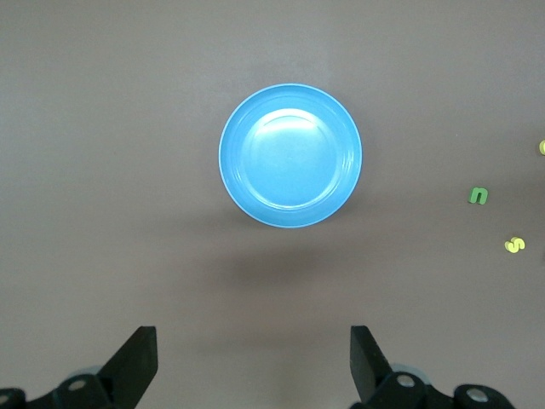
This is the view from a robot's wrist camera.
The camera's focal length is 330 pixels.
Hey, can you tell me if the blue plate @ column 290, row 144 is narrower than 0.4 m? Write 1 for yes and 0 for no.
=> 1
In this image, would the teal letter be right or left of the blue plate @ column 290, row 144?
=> right
